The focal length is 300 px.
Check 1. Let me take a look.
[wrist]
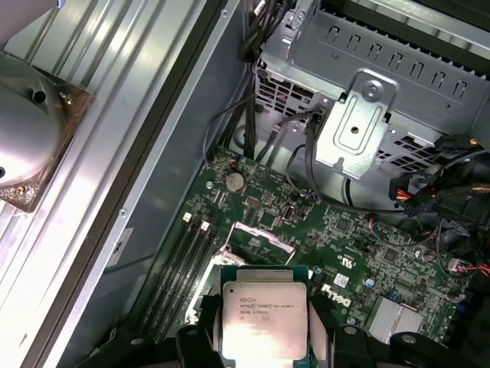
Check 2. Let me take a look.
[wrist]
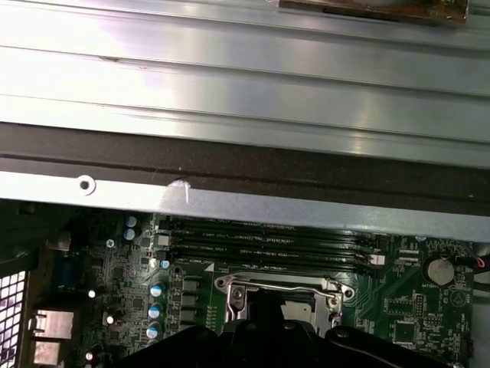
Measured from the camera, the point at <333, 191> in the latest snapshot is 3.0 inches away.
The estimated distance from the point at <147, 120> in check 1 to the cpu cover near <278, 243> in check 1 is 7.6 inches.
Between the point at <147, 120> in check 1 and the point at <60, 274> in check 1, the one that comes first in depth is the point at <147, 120> in check 1.
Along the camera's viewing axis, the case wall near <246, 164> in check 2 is 2.9 inches out.
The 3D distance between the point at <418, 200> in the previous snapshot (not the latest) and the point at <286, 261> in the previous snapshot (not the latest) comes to 5.6 inches.
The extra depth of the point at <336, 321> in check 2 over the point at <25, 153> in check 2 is 5.6 inches.
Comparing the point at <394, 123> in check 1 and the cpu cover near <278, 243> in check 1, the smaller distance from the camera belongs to the point at <394, 123> in check 1.
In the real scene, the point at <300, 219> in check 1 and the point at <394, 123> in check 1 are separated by 5.1 inches, point to point.
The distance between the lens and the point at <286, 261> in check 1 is 12.5 inches.
